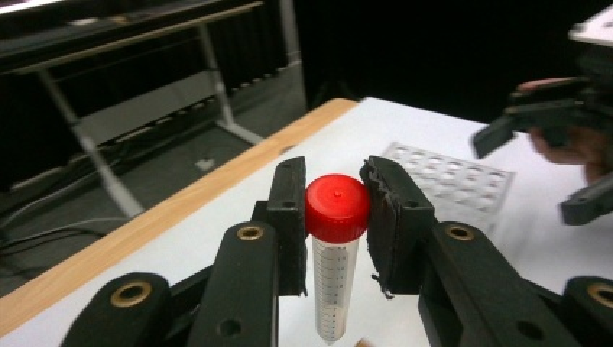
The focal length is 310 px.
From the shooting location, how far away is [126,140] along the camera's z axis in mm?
2009

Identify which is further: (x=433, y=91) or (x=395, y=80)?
(x=395, y=80)

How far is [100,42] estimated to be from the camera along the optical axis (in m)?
0.961

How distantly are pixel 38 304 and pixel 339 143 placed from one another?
1.664 feet

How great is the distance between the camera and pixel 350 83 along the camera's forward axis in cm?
149.2

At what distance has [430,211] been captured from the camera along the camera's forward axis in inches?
2.89

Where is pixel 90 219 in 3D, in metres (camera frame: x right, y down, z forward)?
(-1.037, 0.216, 1.495)

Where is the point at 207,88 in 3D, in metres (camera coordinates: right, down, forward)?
(-0.593, -0.509, 1.876)

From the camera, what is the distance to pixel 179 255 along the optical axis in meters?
0.421

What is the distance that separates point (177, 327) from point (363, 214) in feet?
0.177

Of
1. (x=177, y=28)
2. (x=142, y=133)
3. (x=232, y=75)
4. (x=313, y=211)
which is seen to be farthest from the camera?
(x=232, y=75)

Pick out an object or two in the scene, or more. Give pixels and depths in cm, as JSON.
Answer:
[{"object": "red cap", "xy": [337, 208], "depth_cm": 9.0}]

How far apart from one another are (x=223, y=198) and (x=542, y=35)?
36.34 inches

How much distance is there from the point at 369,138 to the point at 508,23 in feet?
2.071

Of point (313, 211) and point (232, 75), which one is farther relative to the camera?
point (232, 75)

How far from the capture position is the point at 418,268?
0.258ft

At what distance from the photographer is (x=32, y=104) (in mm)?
1643

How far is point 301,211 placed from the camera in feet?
0.255
